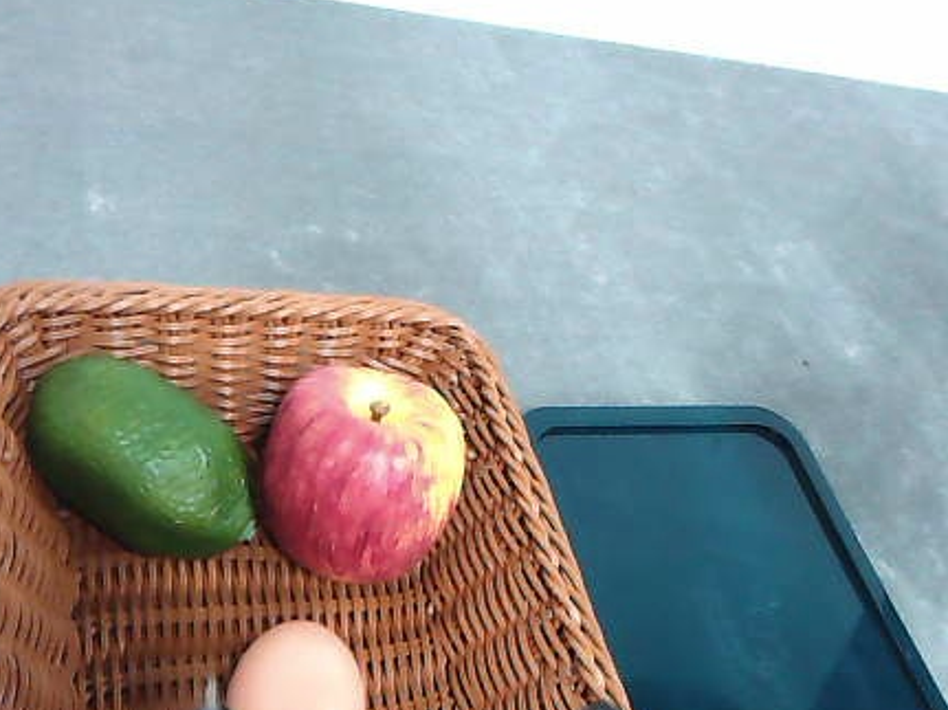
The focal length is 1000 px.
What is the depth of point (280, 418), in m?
0.340
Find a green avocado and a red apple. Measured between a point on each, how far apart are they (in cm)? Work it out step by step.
Green avocado: pixel (130, 451), depth ≈ 32.2 cm
Red apple: pixel (366, 453), depth ≈ 32.4 cm
Gap across the image ≈ 7.5 cm
Depth gap = 32.4 − 32.2 = 0.2 cm
Total distance = √(gap across the image² + depth gap²) = √(7.5² + 0.2²) = 7.5 cm
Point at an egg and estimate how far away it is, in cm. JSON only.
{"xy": [295, 695], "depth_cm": 30.2}
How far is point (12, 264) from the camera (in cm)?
43.2
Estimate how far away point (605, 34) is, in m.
0.713
